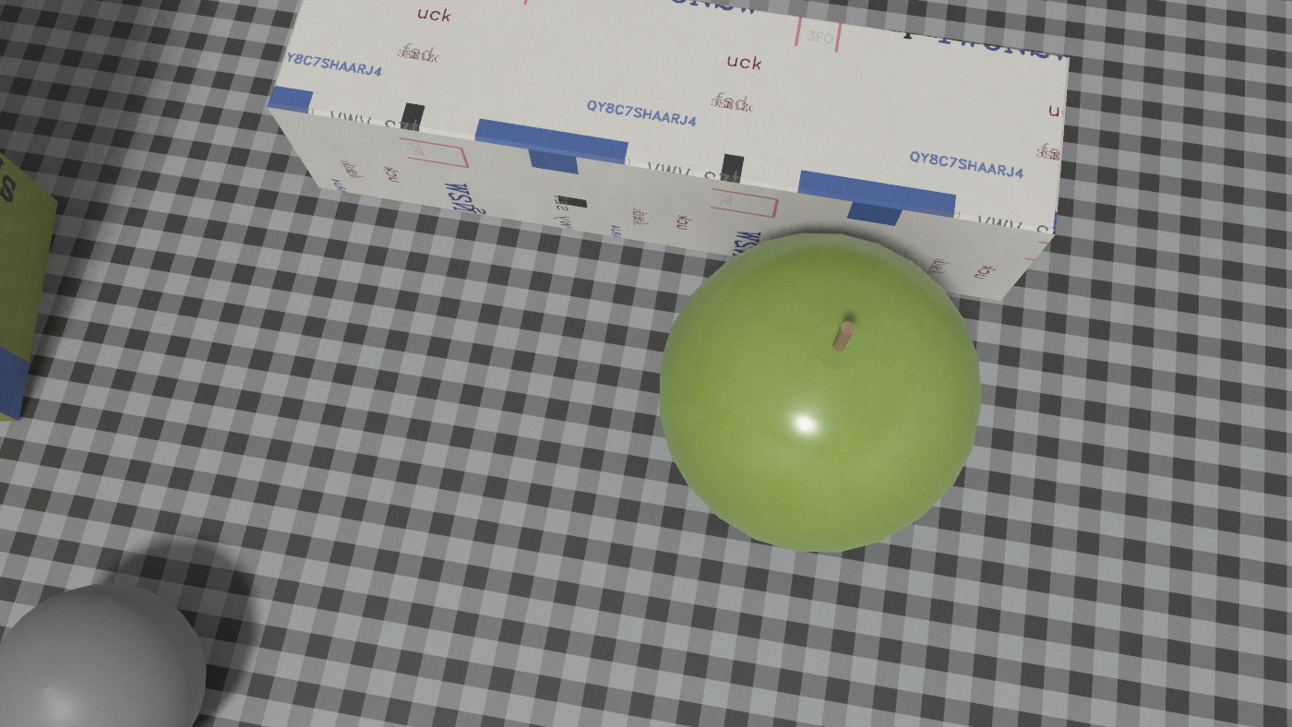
Quick one: depth of the point at (373,16), in mm?
Answer:
262 millimetres.
In the actual world, the ball at (101,662) is how far from the box at (685,125), in mm?
Answer:
167 millimetres.
Estimate depth: the ball at (101,662). (Unit: mm)
Answer:
219 millimetres.
Compute the depth of the point at (663,89) in camera coordinates. (Unit: mm)
Answer:
255 millimetres.
What's the distance from my viewpoint to the box at (685,125), in mm?
Answer:
252 millimetres.
Camera-to-point at (198,463) range, in mm?
Answer:
273 millimetres.
Checking: how far is the point at (378,494) from my camera right now, in mm?
Answer:
270 millimetres.
